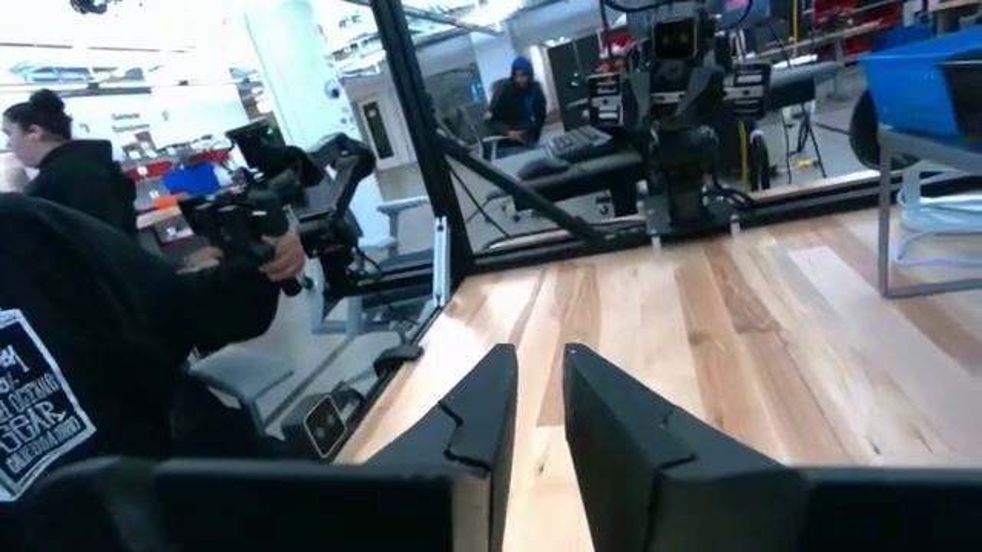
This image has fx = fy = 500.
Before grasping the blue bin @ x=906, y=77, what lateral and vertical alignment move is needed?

Right 11.3 inches, up 2.7 inches

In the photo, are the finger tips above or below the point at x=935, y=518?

Above

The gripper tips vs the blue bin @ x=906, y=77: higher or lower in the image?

Lower

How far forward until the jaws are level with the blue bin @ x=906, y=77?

Around 11.4 inches

